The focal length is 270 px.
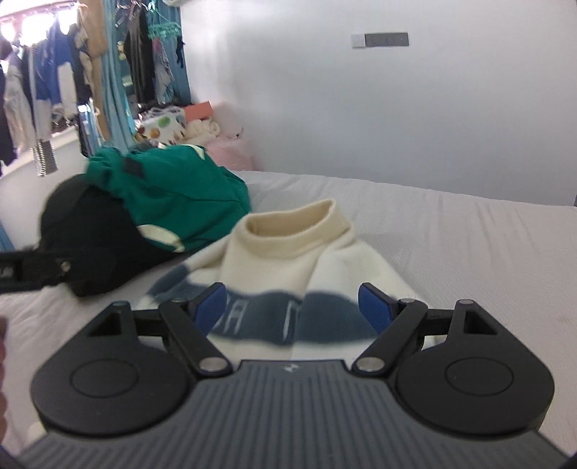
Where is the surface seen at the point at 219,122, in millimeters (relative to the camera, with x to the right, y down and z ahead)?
(-555, -761, 1847)

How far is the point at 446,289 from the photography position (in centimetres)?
34.9

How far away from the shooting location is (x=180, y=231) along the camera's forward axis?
1.624 ft

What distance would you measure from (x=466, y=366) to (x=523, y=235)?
553mm

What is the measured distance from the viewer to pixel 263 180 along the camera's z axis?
781 mm

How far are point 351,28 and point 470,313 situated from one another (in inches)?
62.32

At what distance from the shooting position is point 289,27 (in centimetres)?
130.6

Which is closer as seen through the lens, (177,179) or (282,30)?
(177,179)

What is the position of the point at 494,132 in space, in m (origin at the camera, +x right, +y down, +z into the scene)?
(1.061, -0.481, 1.054)

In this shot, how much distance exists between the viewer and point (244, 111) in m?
1.717

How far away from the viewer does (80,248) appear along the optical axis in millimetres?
404

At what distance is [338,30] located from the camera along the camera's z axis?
3.962 ft

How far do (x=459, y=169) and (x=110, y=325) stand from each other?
156.1 cm

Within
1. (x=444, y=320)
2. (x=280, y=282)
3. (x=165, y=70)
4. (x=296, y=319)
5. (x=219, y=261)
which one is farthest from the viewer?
(x=165, y=70)

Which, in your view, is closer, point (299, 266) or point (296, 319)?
point (296, 319)

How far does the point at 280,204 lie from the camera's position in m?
0.645

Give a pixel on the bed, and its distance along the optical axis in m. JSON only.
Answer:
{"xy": [451, 231], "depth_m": 0.461}

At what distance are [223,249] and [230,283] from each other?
0.088 meters

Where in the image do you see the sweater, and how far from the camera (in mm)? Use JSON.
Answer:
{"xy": [289, 260], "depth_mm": 426}
